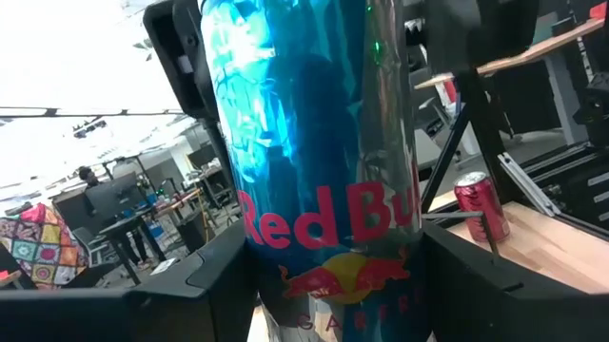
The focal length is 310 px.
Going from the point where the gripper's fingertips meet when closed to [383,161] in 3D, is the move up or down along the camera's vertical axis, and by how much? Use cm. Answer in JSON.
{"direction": "up", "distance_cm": 2.2}

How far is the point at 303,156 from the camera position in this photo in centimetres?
6.9

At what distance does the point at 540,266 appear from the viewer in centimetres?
45.8

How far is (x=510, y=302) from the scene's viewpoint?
57 millimetres

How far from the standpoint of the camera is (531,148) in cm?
292.5

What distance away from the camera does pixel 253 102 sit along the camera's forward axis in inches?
2.77

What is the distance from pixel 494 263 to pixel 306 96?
57 mm

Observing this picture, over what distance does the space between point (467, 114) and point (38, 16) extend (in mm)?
3851

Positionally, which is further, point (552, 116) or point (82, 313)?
point (552, 116)

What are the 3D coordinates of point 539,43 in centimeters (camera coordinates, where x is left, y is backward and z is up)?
(-146.8, -192.8, 82.9)

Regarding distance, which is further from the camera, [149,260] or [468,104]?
[149,260]

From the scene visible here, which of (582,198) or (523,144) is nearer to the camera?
(582,198)

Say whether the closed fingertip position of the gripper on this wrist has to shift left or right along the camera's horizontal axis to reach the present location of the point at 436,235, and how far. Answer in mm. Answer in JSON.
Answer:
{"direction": "right", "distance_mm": 26}

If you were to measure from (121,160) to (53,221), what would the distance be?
1319mm

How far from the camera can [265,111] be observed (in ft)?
0.23

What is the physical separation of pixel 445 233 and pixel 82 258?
591.4 centimetres

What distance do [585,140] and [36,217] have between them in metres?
5.92

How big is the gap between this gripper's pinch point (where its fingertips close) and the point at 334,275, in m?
0.04

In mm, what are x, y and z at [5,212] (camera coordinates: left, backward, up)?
(4182, -4229, -533)

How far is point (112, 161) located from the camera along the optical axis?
4.62m

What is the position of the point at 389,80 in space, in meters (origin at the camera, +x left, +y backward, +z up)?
(-0.019, -0.069, 0.021)

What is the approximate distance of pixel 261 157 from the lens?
2.84 inches

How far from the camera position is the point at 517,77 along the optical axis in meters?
3.00

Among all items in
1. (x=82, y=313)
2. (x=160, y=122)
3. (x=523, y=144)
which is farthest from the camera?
(x=160, y=122)

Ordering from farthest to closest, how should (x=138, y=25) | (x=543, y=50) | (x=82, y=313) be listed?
(x=138, y=25)
(x=543, y=50)
(x=82, y=313)

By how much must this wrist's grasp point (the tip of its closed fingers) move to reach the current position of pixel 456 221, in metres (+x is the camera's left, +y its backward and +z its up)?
(-0.315, -0.559, -0.086)

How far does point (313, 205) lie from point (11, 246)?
5.85 m
